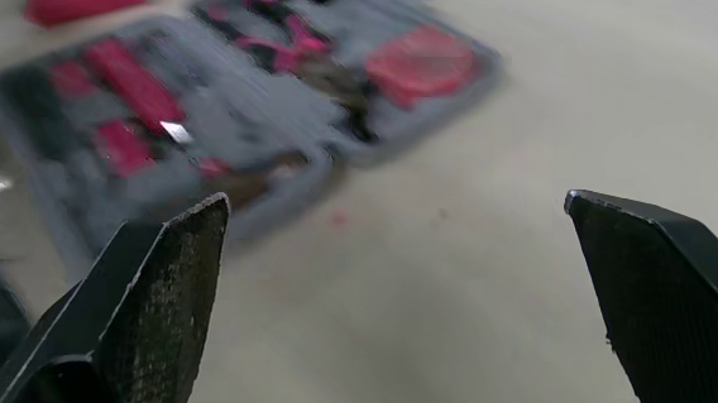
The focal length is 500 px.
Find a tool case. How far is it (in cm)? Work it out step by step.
Position in the image: (247, 115)
Edges: (32, 192), (453, 29)
Apparent size = √((453 - 32)² + (192 - 29)²) = 451 px
True size ≈ 25.2 cm
Depth = focal length · true size / apparent size = 500 · 25.2 / 451 = 27.9 cm
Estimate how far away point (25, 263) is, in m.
0.221
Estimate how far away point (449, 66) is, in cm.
28.8
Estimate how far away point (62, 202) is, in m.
0.227
